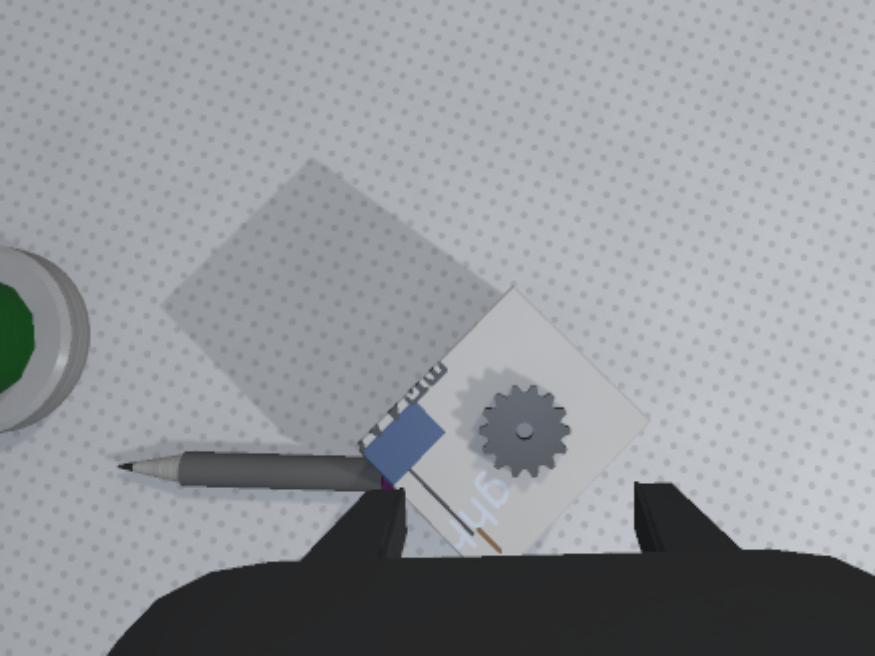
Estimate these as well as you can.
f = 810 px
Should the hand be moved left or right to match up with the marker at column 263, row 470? left
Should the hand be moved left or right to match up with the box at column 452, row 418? left
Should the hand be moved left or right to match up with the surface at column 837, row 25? right
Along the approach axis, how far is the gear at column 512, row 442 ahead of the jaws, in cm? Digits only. 12.6
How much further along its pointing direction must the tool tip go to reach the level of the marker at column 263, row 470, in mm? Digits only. 208
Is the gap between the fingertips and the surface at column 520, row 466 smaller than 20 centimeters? yes
